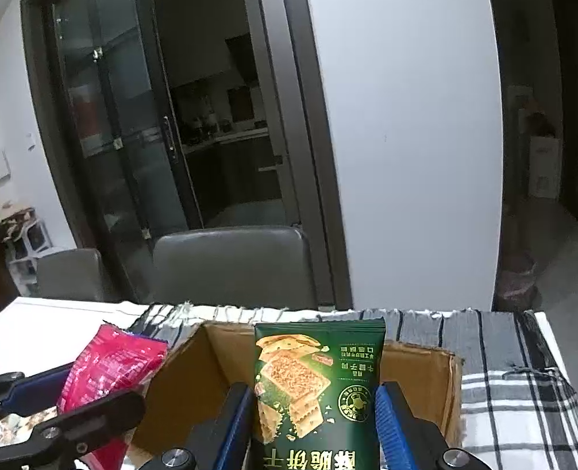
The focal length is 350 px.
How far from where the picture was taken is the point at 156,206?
1712 millimetres

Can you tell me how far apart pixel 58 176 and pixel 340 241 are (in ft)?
5.26

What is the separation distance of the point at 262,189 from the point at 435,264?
2483 mm

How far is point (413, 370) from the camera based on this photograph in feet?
0.78

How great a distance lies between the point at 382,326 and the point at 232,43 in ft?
12.08

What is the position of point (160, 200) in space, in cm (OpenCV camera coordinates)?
(-63.7, -18.8, 168.6)

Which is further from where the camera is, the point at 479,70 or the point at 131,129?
the point at 131,129

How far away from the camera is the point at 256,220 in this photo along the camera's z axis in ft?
10.63

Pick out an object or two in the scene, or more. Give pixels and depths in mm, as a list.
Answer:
- green cracker packet (318,417): 104 mm

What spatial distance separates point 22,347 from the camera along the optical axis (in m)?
0.65

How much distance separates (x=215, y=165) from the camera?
11.788 feet

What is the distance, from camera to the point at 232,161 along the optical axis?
11.606 feet

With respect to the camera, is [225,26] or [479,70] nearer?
[479,70]

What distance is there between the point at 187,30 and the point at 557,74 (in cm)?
353.3

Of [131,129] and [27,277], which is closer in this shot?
[131,129]

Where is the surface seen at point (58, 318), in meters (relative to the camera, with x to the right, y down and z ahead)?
(-0.581, 0.181, 0.734)

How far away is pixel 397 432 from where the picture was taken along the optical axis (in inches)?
3.16

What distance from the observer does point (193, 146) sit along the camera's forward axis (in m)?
3.36
